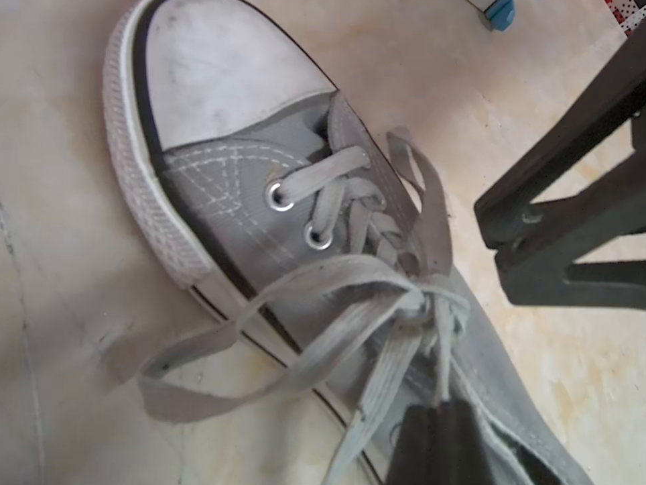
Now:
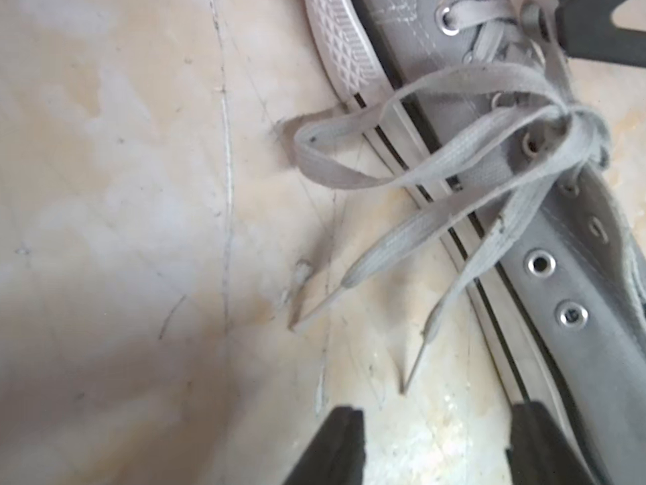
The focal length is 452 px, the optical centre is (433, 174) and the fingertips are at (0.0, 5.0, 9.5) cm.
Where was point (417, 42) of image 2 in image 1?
[244, 233]
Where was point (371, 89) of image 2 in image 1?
[207, 283]
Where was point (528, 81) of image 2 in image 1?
[372, 271]
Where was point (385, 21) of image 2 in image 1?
[206, 215]
